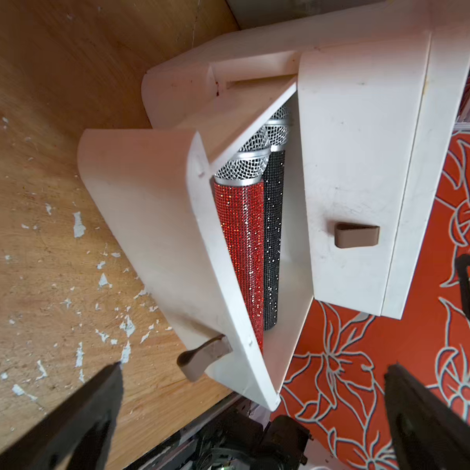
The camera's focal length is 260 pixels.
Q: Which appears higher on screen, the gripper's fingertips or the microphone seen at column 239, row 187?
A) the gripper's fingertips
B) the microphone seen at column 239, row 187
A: B) the microphone seen at column 239, row 187
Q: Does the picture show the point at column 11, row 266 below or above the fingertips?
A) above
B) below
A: A) above
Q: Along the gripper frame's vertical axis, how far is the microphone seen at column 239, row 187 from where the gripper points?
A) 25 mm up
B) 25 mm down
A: A) 25 mm up
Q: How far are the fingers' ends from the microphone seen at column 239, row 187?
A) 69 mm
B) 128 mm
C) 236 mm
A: B) 128 mm
